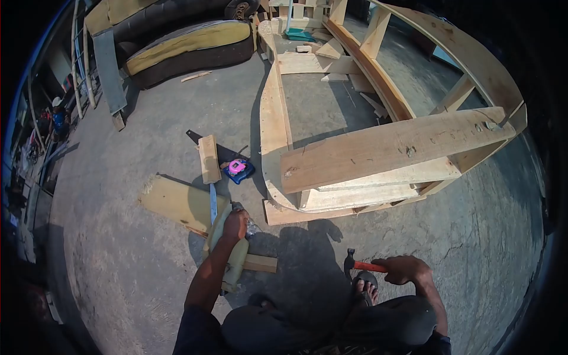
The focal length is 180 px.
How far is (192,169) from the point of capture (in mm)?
788

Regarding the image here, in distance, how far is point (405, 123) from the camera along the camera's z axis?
0.303 metres

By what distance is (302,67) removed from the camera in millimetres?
975

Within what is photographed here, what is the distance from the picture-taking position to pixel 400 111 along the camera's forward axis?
2.226 ft

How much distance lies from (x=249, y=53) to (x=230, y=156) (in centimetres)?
87.7

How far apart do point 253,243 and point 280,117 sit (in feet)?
1.653

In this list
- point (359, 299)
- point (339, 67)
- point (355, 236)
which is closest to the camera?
point (359, 299)

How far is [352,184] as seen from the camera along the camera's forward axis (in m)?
0.384

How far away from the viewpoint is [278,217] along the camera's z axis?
26.48 inches

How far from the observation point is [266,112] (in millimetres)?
712

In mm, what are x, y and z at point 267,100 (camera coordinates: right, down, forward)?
(-62, -354, 741)

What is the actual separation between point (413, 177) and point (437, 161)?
149 millimetres

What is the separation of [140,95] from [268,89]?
122.5 centimetres

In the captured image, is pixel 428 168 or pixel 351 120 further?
pixel 351 120

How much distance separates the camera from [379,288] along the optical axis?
571 mm

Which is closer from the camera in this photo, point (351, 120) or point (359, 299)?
point (359, 299)

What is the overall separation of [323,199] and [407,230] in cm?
49.0

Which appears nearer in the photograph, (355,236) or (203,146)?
(355,236)

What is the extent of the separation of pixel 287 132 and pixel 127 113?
137.6 cm

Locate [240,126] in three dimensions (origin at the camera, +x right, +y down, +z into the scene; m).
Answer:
(-0.207, -0.279, 0.863)

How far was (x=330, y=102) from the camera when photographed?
918 mm

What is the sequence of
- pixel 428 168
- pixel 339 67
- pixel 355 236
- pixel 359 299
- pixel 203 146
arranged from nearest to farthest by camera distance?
pixel 428 168, pixel 359 299, pixel 355 236, pixel 203 146, pixel 339 67

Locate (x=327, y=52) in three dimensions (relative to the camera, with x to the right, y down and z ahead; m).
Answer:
(0.276, -0.790, 0.874)
